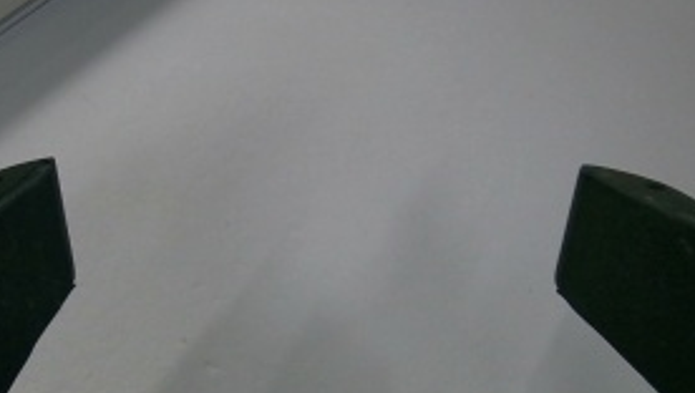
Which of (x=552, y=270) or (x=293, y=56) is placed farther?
(x=293, y=56)

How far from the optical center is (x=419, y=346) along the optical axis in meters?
0.14

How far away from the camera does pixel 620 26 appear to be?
0.659ft

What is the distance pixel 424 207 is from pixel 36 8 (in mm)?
161

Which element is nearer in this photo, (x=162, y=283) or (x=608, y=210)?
(x=608, y=210)

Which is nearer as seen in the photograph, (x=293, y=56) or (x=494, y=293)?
(x=494, y=293)

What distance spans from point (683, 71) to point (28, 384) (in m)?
0.21

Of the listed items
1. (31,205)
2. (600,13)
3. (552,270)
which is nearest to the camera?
(31,205)

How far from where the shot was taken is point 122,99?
17.4cm

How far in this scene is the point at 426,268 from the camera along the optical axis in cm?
14.9

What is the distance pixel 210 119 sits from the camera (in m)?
0.17

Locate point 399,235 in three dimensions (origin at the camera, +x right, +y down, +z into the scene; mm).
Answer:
(14, 11, 153)

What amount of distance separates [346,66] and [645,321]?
127 millimetres

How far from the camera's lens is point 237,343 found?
0.441 feet

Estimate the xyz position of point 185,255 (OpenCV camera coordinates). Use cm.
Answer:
(-4.5, 1.6, 14.6)

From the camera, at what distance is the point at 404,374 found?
134 mm

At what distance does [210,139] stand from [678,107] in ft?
0.48

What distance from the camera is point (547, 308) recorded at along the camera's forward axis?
0.14 meters

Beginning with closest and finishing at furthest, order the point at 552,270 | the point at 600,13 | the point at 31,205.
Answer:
the point at 31,205
the point at 552,270
the point at 600,13

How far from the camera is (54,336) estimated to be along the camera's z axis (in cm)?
13.2

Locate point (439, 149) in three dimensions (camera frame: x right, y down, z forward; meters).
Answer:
(0.027, -0.014, 0.169)

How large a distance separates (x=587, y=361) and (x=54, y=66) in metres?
0.18

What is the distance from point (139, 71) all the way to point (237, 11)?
43 mm
